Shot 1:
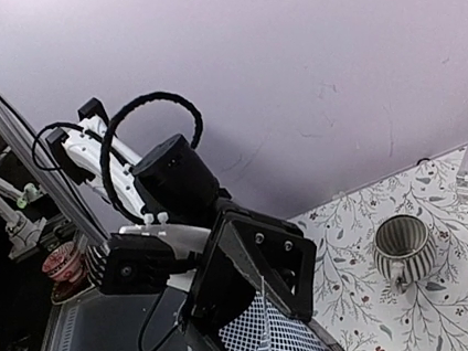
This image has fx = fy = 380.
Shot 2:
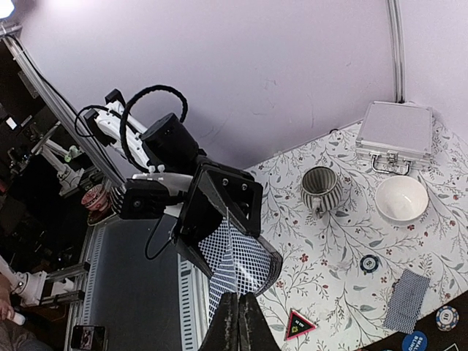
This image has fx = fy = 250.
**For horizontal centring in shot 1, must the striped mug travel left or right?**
left

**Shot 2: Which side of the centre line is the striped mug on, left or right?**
right

